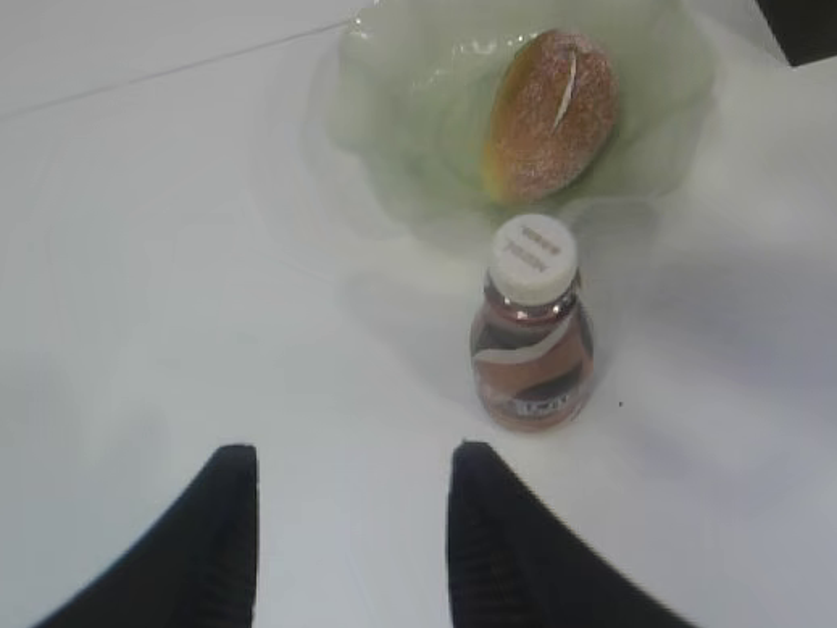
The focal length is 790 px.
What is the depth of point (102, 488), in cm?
46.9
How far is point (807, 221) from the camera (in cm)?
44.5
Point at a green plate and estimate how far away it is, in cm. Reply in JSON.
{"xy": [426, 52], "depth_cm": 52.4}
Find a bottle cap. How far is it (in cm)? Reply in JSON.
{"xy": [534, 262], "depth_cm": 29.0}
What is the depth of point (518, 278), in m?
0.290
